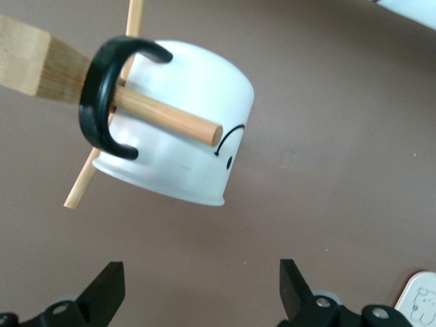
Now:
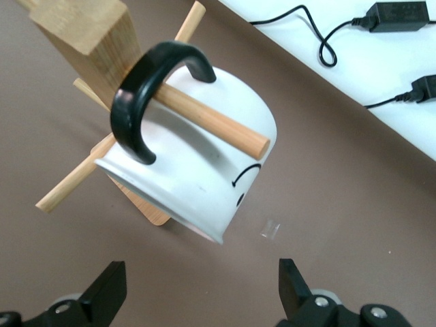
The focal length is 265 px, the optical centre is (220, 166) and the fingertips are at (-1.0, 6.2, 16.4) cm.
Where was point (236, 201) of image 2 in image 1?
[225, 165]
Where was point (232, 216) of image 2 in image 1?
[225, 178]
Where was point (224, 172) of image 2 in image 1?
[203, 147]
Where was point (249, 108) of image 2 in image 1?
[214, 77]
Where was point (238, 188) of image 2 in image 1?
[223, 155]
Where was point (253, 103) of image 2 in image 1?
[217, 70]
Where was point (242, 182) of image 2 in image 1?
[226, 148]
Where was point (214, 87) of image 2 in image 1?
[173, 65]
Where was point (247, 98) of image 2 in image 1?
[210, 65]
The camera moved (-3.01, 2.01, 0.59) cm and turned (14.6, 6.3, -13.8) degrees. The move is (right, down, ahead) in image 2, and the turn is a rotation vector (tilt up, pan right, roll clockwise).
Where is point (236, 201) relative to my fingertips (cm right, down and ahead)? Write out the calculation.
In image 1: (225, 165)
Lens distortion: small
Corrected for the turn = (225, 165) rotated by (-14.6, -6.3, 13.8) degrees = (187, 231)
Parallax in x = 187 - 236 = -49 px
Pixels from centre = 187 - 220 = -33 px
Depth = (focal length × move right - pixels from centre × move ahead) / parallax = (265 × (-3.01) - (-33) × 0.59) / (-49) = (-797.65 - (-19.47)) / (-49) = -778.18 / (-49) = 15.9 cm
Right of the camera = (x - centre x) × depth / focal length = (236 - 220) × 15.9 / 265 = 1.0 cm
Down from the camera = (y - centre y) × depth / focal length = (201 - 166) × 15.9 / 265 = 2.1 cm
From the fingertips = (right, down, depth) - fingertips = (1.0, 2.1, 15.9) - (-1.0, 6.2, 16.4) = (2.0, -4.1, -0.5) cm
Between the fingers? no
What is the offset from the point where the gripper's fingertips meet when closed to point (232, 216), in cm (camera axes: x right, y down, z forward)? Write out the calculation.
In image 1: (225, 178)
Lens distortion: small
Corrected for the turn = (225, 178) rotated by (-14.6, -6.3, 13.8) degrees = (184, 245)
Parallax in x = 184 - 232 = -48 px
Pixels from centre = 184 - 220 = -36 px
Depth = (focal length × move right - pixels from centre × move ahead) / parallax = (265 × (-3.01) - (-36) × 0.59) / (-48) = (-797.65 - (-21.24)) / (-48) = -776.41 / (-48) = 16.2 cm
Right of the camera = (x - centre x) × depth / focal length = (232 - 220) × 16.2 / 265 = 0.7 cm
Down from the camera = (y - centre y) × depth / focal length = (216 - 166) × 16.2 / 265 = 3.1 cm
From the fingertips = (right, down, depth) - fingertips = (0.7, 3.1, 16.2) - (-1.0, 6.2, 16.4) = (1.7, -3.1, -0.2) cm
Between the fingers? no
